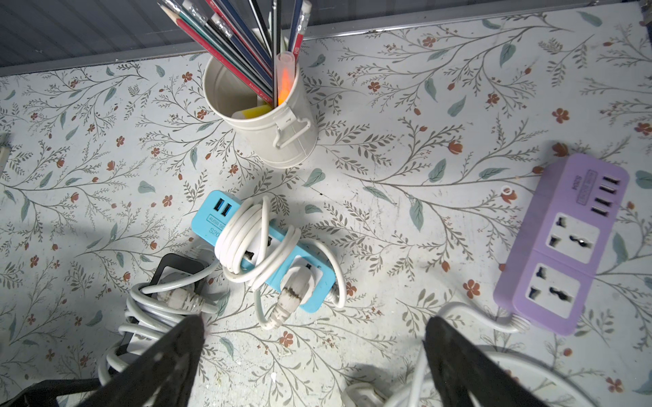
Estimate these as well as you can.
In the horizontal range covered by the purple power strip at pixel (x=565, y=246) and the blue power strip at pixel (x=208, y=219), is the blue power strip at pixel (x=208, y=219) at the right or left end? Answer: left
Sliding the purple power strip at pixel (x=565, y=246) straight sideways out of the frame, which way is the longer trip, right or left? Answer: left
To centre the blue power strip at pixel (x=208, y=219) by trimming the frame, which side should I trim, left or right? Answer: right
